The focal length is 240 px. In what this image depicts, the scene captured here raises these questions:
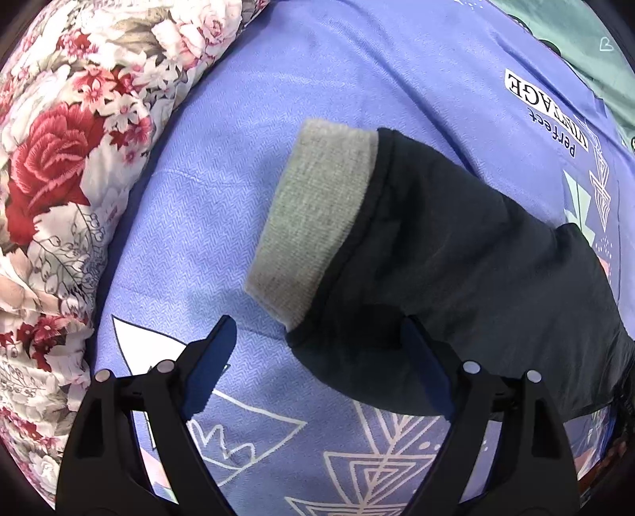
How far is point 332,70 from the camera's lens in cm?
16.1

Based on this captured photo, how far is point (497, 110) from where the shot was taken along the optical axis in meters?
0.158

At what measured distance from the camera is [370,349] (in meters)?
0.106

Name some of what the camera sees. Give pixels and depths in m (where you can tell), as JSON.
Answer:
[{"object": "floral quilt", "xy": [60, 159]}, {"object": "purple printed sheet", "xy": [318, 72], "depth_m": 0.161}, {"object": "black pants", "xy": [457, 254], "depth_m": 0.109}, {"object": "grey ribbed cuff", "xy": [314, 222], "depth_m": 0.099}]

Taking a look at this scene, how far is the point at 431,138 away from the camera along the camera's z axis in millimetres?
160

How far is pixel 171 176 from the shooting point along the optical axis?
0.144 meters

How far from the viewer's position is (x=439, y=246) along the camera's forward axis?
10.5 centimetres

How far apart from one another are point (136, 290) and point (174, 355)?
2.04 inches

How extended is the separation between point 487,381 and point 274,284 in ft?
0.308

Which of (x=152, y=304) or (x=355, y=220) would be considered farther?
(x=152, y=304)

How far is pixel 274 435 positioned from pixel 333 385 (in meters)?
0.066

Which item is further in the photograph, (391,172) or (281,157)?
(281,157)

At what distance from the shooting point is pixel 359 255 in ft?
0.333

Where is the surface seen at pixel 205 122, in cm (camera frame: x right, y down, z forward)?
(-8.4, -10.1, 15.2)

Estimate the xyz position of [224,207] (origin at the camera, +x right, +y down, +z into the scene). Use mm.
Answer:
(-60, -30, 148)

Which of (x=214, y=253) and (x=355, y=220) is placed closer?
(x=355, y=220)

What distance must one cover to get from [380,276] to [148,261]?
144 mm

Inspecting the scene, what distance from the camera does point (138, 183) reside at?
0.145 m
